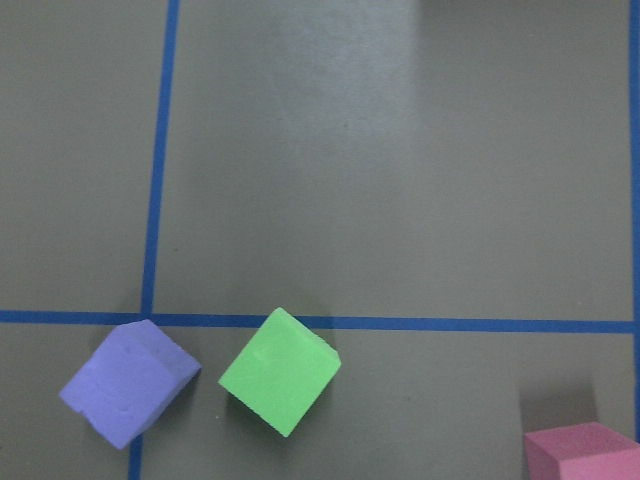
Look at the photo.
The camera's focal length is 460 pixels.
camera proximity the spot at pixel x=612, y=114 vs the spot at pixel x=76, y=384: the spot at pixel x=76, y=384
depth separation the spot at pixel x=118, y=383 to the spot at pixel x=461, y=436: 54 mm
camera range to the spot at pixel x=299, y=29: 401 mm
the spot at pixel x=438, y=328 range from camera: 378 mm
